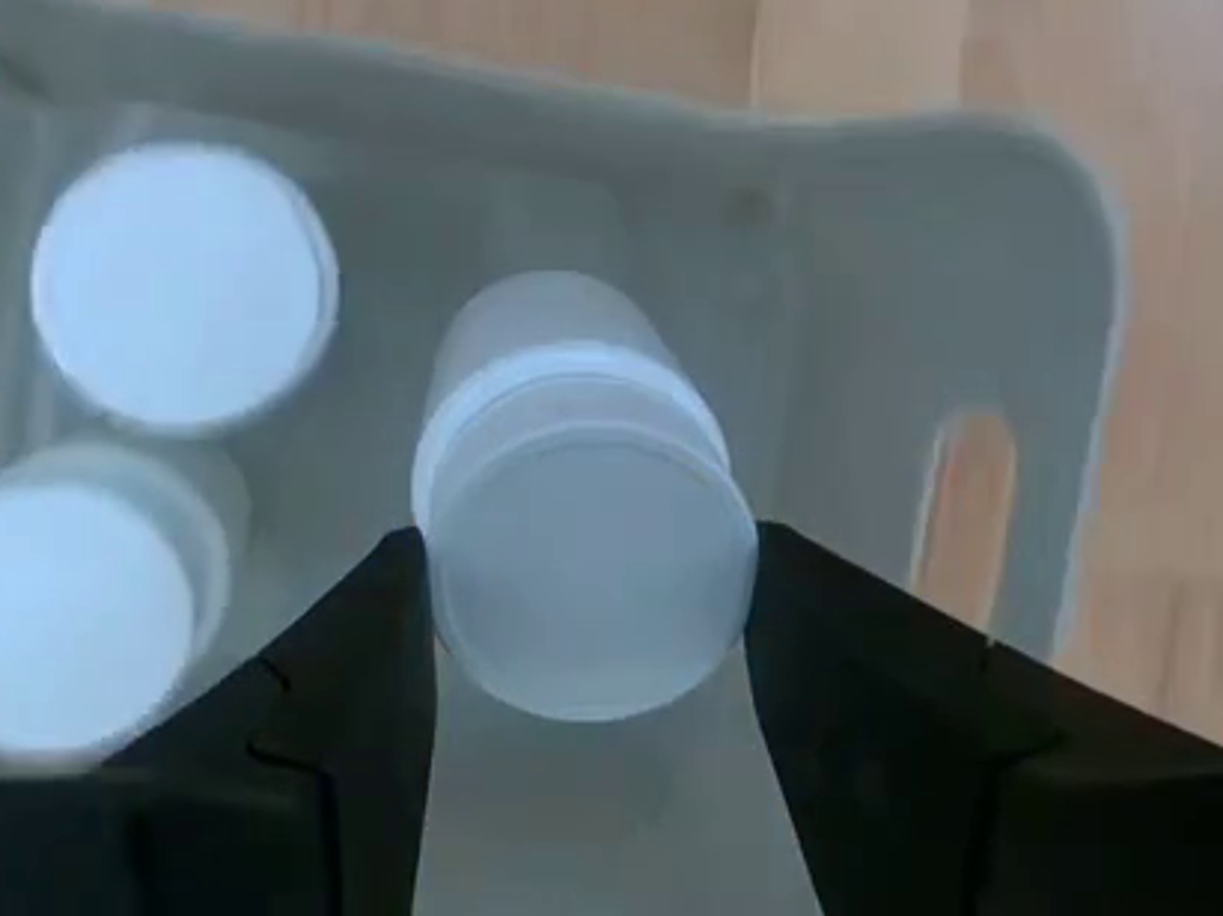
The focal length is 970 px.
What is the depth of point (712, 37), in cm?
20.2
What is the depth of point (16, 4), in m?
0.150
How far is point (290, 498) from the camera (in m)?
0.197
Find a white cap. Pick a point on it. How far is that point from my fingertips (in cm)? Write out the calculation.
Where the fingertips would meet: at (579, 558), depth ≈ 11.0 cm
White cap: at (180, 257), depth ≈ 12.1 cm
Forward = object depth - fingertip depth = 12.1 - 11.0 = 1.1 cm
Right of the fingertips ≈ -4.9 cm
Down from the fingertips ≈ -3.6 cm
Distance = sqrt(forward^2 + right^2 + down^2) = sqrt(1.1^2 + (-4.9)^2 + (-3.6)^2) = 6.2 cm
